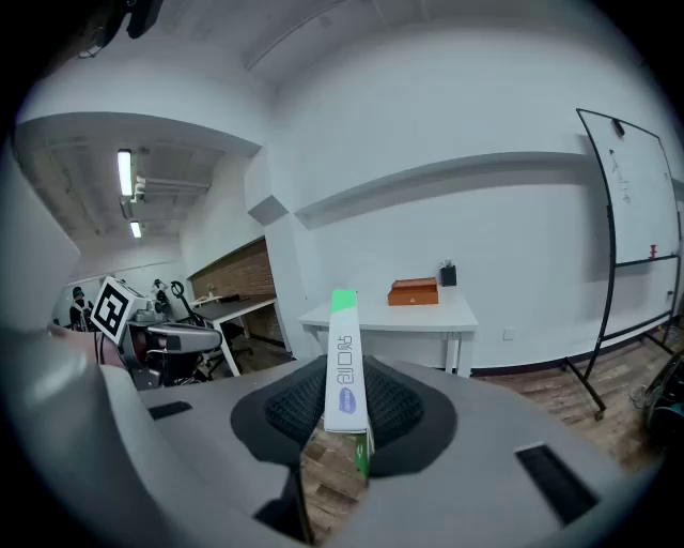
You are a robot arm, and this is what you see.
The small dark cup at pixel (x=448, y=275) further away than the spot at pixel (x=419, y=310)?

Yes

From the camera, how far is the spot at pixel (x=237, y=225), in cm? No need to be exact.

195

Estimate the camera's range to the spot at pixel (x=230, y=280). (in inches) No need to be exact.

103

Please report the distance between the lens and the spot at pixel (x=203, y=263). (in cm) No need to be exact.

290

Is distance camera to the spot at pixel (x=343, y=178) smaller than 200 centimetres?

Yes

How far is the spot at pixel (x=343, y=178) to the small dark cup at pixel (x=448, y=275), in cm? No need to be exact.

101

